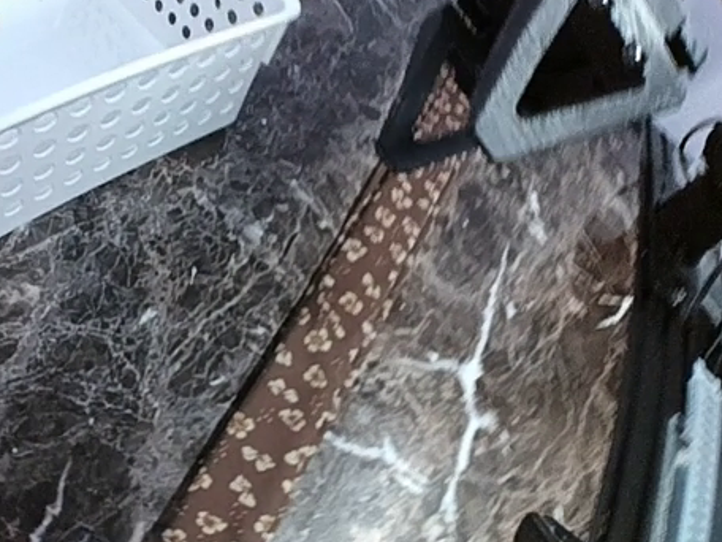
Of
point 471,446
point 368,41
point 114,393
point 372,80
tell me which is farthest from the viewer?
point 368,41

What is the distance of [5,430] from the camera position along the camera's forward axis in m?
0.167

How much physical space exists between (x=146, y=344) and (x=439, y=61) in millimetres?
167

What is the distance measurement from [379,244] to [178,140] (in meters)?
0.116

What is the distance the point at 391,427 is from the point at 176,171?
16.2 cm

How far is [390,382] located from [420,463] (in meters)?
0.041

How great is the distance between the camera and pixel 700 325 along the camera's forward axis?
424mm

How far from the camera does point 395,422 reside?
0.808ft

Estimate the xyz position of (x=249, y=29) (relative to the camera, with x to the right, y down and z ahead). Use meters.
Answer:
(-0.044, -0.099, 0.204)

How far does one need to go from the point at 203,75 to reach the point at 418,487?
20.6cm

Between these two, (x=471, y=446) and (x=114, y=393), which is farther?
(x=471, y=446)

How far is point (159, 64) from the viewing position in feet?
0.576

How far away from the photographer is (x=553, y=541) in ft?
0.273

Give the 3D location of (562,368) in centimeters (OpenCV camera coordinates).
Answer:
(12.4, 5.9, 31.5)

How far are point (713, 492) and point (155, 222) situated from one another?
419 mm

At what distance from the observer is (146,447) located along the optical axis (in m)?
0.191

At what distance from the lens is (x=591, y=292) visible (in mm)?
364

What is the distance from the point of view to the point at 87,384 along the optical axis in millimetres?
191

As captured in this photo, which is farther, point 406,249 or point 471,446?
point 406,249

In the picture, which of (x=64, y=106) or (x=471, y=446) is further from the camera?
(x=471, y=446)

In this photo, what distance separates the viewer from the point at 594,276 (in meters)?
0.375

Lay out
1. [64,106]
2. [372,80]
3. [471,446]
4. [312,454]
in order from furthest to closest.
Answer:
1. [372,80]
2. [471,446]
3. [312,454]
4. [64,106]

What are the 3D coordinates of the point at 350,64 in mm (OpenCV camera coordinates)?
(-5, -146, 366)
